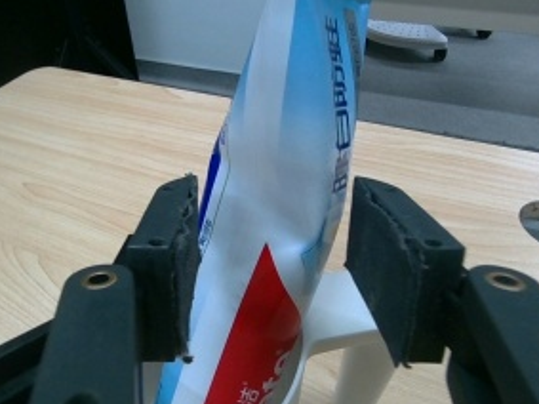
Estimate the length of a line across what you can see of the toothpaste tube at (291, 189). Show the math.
Actual span ~ 3.1 cm
Edges: (210, 171), (344, 201)
Apparent span = sqrt((344 - 210)**2 + (201 - 171)**2) = 137 px
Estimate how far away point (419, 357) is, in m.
0.07
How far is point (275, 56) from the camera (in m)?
0.08
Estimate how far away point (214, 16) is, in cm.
156.2
